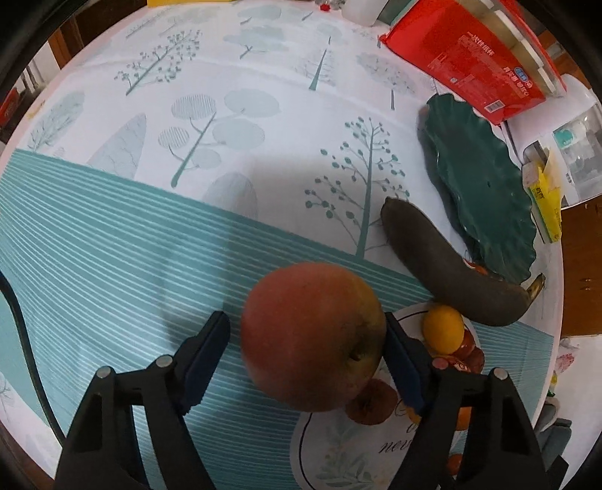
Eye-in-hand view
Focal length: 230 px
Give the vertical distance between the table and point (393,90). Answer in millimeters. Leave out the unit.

0

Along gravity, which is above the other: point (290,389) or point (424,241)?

point (290,389)

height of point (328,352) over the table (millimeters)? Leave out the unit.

58

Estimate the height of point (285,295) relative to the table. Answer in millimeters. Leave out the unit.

50

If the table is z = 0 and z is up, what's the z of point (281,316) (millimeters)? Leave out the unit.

52

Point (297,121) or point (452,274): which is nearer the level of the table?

point (297,121)

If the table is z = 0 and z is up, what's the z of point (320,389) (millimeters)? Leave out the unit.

54

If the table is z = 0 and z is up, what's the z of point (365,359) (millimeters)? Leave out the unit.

52

